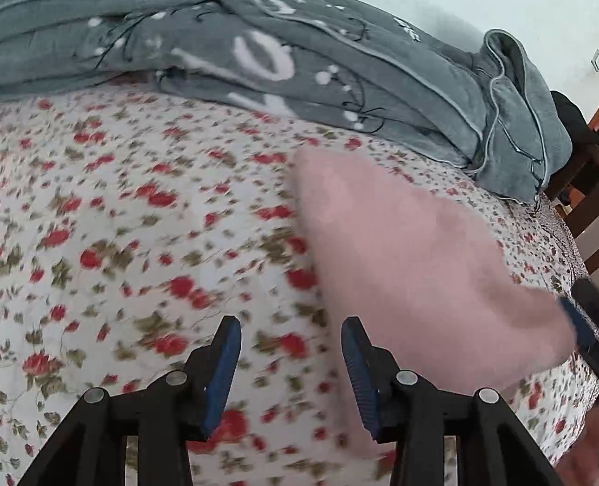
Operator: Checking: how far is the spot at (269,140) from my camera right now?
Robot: ~0.356 m
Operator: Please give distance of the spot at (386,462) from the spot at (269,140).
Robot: ~0.367 m
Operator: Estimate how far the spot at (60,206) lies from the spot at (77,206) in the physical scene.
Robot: ~0.020 m
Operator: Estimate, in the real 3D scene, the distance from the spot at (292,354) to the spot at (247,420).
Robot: ~0.057 m
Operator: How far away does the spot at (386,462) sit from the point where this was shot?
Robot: ~0.148 m
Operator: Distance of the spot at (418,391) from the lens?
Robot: ~0.069 m
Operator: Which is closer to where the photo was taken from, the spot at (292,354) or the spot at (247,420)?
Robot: The spot at (247,420)
